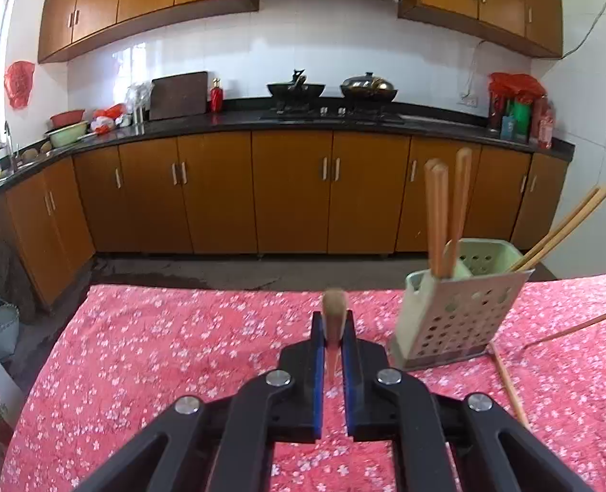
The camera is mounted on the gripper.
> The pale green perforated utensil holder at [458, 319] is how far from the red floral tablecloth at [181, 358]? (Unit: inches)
I'd say 12.7in.
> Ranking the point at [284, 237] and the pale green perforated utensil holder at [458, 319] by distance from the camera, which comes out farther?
The farther one is the point at [284, 237].
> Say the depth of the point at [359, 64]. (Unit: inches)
The point at [359, 64] sits about 62.7in away.
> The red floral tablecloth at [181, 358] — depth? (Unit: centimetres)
32.0cm from the camera.
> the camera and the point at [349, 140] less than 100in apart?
yes
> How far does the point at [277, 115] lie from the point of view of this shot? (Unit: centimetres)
It's roughly 144.9cm from the lens.
